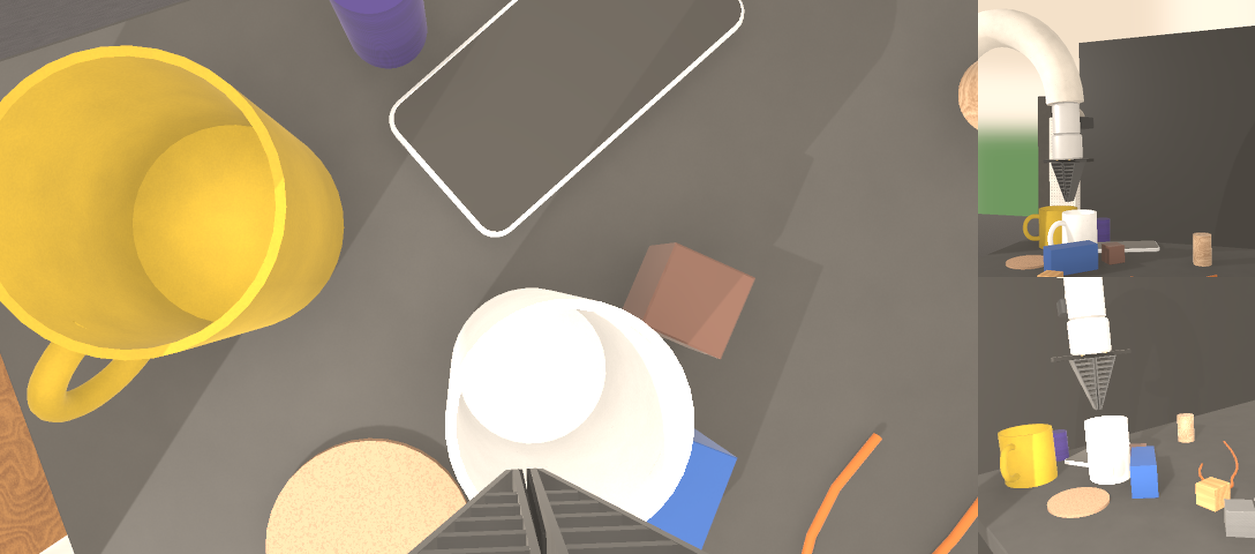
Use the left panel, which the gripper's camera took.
The phone at (548, 95) appears at a camera distance of 0.26 m.
The depth of the mug at (569, 399) is 0.26 m.
The distance from the camera to point (914, 292) is 0.27 m.
The z-distance from the camera to the cube at (689, 297) is 0.23 m.
The estimated distance from the coaster at (361, 501) to the cube at (689, 297) is 0.16 m.
The phone at (548, 95) and point (531, 79) are 0.01 m apart.
